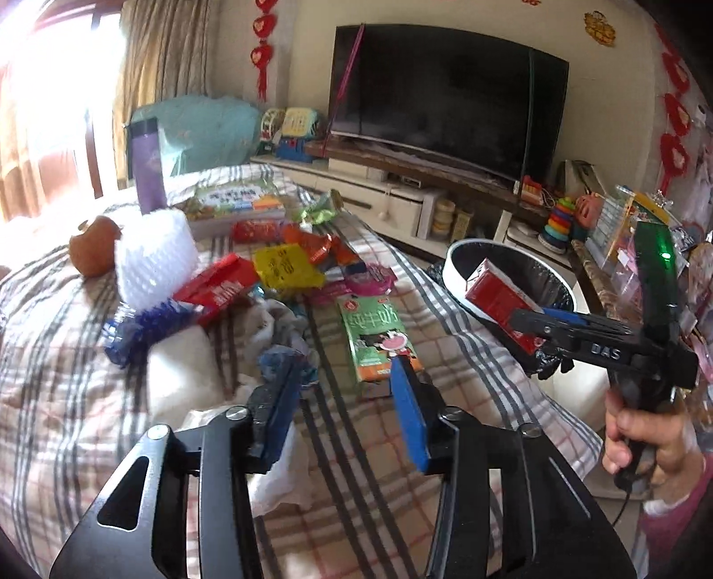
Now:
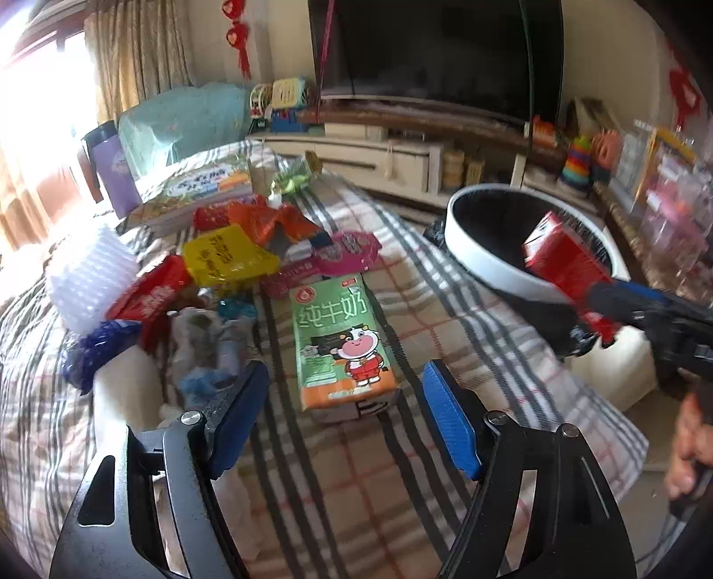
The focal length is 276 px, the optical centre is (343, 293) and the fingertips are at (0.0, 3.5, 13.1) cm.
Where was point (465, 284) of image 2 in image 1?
[459, 313]
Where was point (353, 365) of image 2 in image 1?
[392, 354]
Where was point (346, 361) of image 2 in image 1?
[386, 351]
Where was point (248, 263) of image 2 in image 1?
[305, 276]
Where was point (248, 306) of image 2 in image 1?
[296, 310]
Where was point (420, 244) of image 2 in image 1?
[426, 280]
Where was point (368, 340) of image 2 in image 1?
[400, 339]
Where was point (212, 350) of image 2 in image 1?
[280, 337]
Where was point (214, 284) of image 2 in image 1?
[279, 288]
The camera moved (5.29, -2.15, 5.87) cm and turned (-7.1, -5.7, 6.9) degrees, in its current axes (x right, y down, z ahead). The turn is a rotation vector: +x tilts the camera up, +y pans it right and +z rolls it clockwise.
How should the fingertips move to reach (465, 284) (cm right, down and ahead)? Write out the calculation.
Match in image 1: (459, 313)
Lens distortion: small
Without the rotation = (459, 313) rotated by (7.1, 5.7, -6.9) degrees = (493, 262)
Parallax in x = 493 - 465 = 28 px
Pixels from centre = 493 - 343 = 150 px
Depth = (focal length * move right - pixels from centre * move ahead) / parallax = (276 * 5.29 - 150 * 5.87) / 28 = (1460.04 - 880.5) / 28 = 579.54 / 28 = 20.7 cm
Right of the camera: about 9.9 cm
Down from the camera: about -0.7 cm
From the fingertips = (right, down, depth) - fingertips = (9.9, -0.7, 20.7) - (0.0, 3.5, 13.1) = (9.9, -4.2, 7.6) cm
If I closed now, would that point be between the fingertips? no
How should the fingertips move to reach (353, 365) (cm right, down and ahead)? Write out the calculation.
Match in image 1: (392, 354)
Lens distortion: small
Without the rotation = (392, 354) rotated by (7.1, 5.7, -6.9) degrees = (425, 312)
Parallax in x = 425 - 353 = 72 px
Pixels from centre = 425 - 343 = 82 px
Depth = (focal length * move right - pixels from centre * move ahead) / parallax = (276 * 5.29 - 82 * 5.87) / 72 = (1460.04 - 481.34) / 72 = 978.7 / 72 = 13.6 cm
Right of the camera = (x - centre x) * depth / focal length = (353 - 343) * 13.6 / 276 = 0.5 cm
Down from the camera = (y - centre y) * depth / focal length = (365 - 293) * 13.6 / 276 = 3.5 cm
From the fingertips = (right, down, depth) - fingertips = (0.5, 3.5, 13.6) - (0.0, 3.5, 13.1) = (0.5, 0.0, 0.5) cm
If I closed now, would that point be between the fingertips? yes
